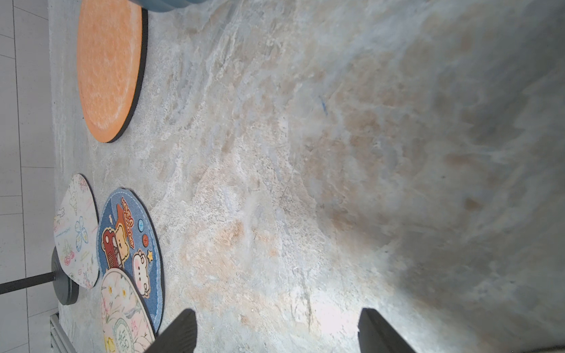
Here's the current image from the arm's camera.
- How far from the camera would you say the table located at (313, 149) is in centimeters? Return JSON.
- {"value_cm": 13.3}
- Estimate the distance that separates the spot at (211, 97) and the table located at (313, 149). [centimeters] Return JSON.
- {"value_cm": 10.2}
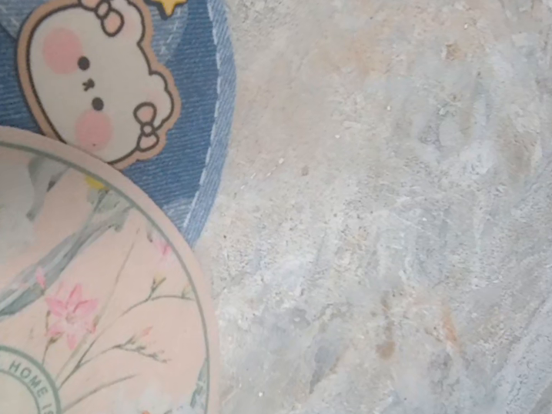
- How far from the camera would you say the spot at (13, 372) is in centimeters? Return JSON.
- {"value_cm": 14.4}
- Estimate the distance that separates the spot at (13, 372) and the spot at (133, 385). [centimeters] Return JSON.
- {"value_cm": 4.1}
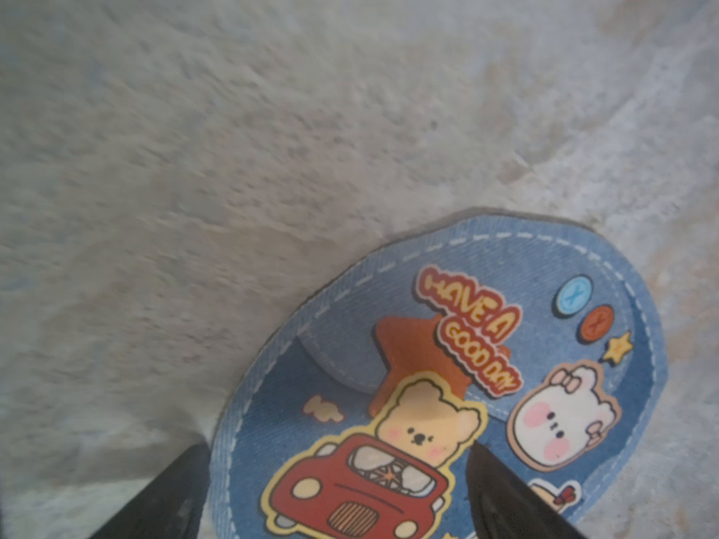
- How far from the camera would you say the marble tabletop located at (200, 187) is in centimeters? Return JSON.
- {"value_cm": 6.6}
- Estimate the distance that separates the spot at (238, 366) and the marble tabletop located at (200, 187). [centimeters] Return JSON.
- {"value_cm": 4.6}
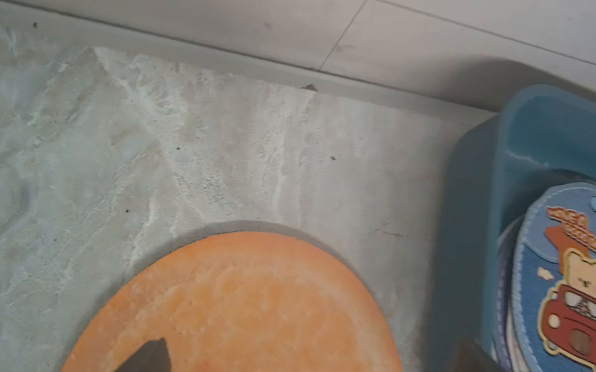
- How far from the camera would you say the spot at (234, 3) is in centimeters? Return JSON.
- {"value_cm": 20.1}
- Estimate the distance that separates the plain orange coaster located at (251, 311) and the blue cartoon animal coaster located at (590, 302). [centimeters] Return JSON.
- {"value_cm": 26.2}
